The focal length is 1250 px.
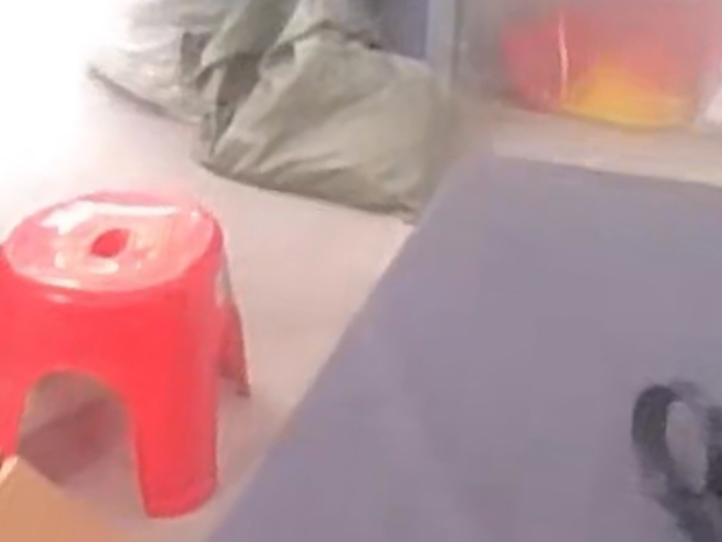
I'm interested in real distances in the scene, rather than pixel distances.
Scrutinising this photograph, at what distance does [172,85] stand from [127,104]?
10.9cm

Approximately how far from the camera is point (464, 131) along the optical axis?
2.366 m

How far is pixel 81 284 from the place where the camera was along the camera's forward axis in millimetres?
1364

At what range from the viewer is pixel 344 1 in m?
2.259

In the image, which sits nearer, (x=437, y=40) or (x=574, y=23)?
(x=437, y=40)

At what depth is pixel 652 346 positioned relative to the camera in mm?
925

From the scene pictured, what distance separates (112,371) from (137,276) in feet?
0.360

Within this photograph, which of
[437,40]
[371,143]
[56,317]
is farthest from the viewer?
[437,40]

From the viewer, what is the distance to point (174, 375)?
4.633ft

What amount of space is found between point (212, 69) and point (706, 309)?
1.447m

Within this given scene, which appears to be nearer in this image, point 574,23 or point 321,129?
point 321,129

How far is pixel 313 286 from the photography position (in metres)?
1.724

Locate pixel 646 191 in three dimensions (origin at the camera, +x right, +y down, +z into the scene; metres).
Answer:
(0.211, -0.059, 0.933)

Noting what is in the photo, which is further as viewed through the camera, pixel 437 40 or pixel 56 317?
pixel 437 40

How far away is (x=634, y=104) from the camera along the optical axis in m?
2.532

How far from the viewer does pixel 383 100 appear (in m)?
2.102

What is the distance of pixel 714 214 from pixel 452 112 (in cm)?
141.2

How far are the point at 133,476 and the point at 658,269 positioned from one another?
726 millimetres

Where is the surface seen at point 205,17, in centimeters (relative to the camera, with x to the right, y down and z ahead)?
(-28.1, -45.9, 226.1)

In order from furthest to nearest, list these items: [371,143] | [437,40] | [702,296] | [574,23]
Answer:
[574,23] > [437,40] > [371,143] > [702,296]

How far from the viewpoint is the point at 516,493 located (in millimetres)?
680

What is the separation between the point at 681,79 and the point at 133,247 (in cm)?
144.4

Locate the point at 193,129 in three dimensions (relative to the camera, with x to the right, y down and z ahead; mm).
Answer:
(-302, -255, 2246)
